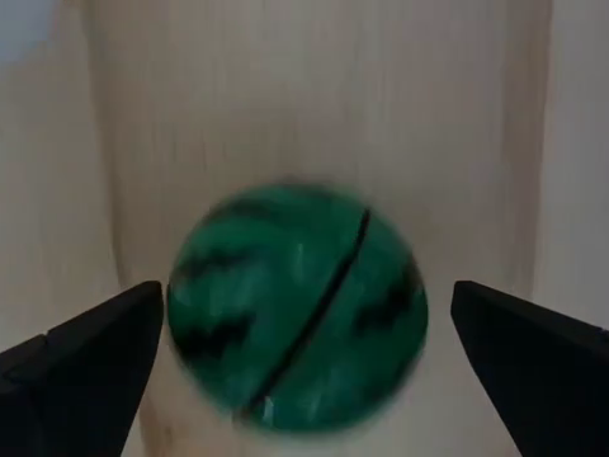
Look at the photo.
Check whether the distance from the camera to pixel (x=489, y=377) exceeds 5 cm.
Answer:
yep
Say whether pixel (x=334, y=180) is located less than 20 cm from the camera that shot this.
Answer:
yep
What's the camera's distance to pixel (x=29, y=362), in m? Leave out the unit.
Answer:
0.061
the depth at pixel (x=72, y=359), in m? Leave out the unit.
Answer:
0.064
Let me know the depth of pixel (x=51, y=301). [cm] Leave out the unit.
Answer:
12.9
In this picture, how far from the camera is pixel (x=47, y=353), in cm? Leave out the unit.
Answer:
6.4
